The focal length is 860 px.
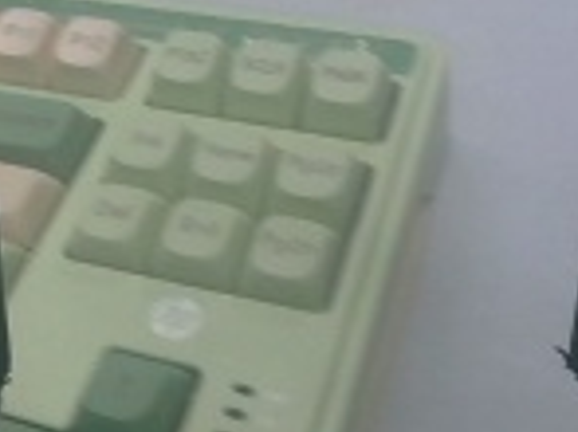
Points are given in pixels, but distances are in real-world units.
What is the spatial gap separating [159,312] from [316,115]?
5.8 centimetres

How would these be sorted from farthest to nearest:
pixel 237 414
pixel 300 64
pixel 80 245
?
1. pixel 300 64
2. pixel 80 245
3. pixel 237 414

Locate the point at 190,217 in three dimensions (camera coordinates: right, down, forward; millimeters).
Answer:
(-20, 1, 175)

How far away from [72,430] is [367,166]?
0.083 meters

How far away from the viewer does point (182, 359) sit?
16.2cm

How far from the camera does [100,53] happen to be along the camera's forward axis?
204 millimetres

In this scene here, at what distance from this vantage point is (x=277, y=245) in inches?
6.69

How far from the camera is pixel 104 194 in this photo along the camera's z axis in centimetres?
18.1

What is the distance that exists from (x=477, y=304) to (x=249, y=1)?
136 millimetres

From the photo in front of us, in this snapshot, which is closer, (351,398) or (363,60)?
(351,398)

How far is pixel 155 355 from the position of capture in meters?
0.162

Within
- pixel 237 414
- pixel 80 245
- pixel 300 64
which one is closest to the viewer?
pixel 237 414

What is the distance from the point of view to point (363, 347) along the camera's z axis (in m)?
0.164

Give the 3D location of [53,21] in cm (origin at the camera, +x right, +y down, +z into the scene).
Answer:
(-5.9, -4.9, 21.2)

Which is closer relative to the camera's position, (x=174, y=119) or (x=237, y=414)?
(x=237, y=414)

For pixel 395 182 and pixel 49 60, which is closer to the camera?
pixel 395 182

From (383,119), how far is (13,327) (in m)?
0.093

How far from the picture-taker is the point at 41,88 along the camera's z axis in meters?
0.210

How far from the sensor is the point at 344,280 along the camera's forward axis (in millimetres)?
171

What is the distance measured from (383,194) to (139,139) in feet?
0.178

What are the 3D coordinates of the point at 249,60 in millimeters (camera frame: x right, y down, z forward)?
(-9, -36, 198)

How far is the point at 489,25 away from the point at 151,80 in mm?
118

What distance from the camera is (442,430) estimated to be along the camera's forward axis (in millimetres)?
180
